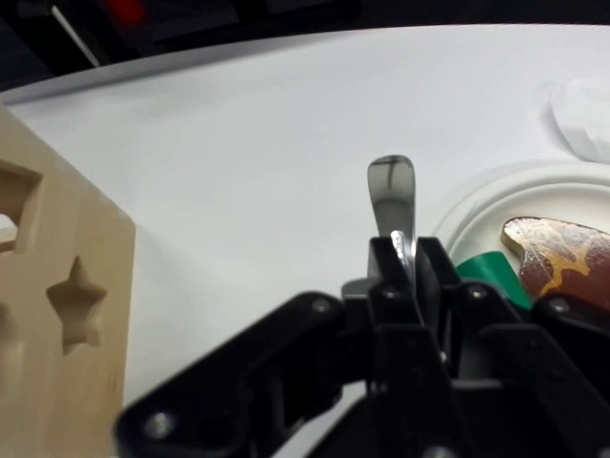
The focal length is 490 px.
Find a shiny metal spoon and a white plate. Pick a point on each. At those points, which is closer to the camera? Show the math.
Shiny metal spoon: pixel (389, 170), depth ≈ 18.8 cm
White plate: pixel (596, 195), depth ≈ 24.6 cm
Comparison: 18.8 < 24.6
Closer to the camera: shiny metal spoon
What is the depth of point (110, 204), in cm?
28.0
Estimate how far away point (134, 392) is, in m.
0.257
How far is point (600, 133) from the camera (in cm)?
26.3
